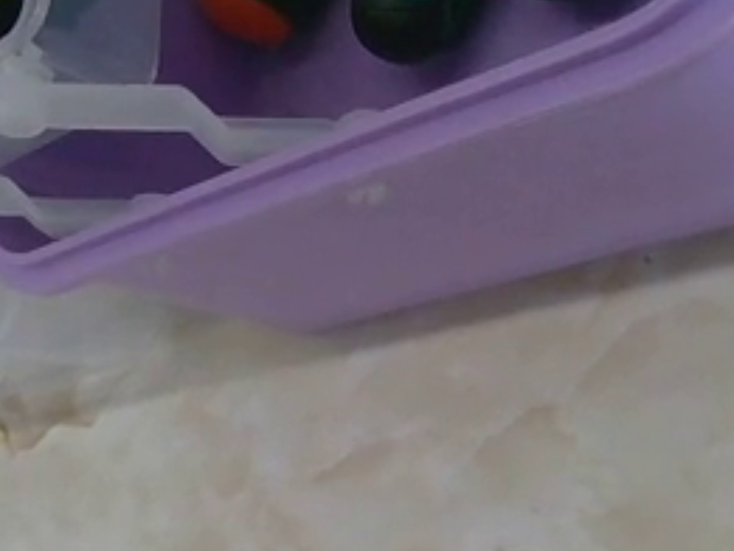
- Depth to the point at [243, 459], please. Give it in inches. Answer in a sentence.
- I'd estimate 9.7 inches.
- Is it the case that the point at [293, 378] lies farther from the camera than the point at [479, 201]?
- Yes
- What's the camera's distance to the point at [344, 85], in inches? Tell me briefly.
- Roughly 10.0 inches from the viewpoint.
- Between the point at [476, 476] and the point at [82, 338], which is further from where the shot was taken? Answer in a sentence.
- The farther one is the point at [82, 338].
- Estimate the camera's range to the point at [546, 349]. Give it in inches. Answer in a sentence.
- It's 8.1 inches away.
